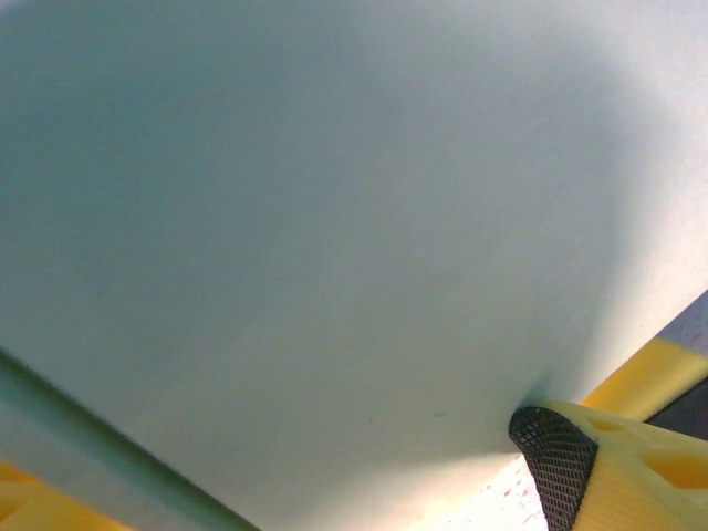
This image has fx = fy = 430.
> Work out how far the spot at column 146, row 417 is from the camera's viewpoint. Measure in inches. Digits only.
2.2
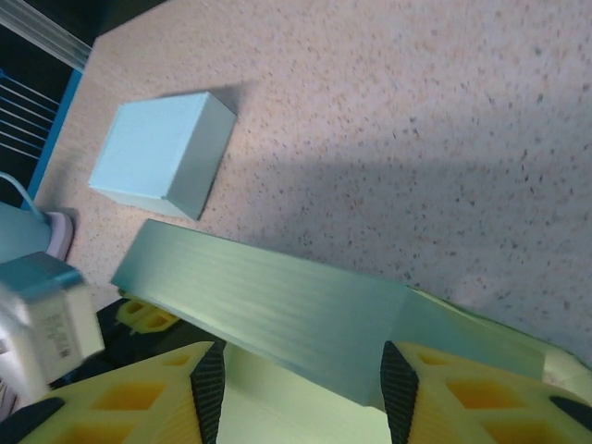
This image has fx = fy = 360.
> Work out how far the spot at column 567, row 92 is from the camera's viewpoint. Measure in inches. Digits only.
7.7
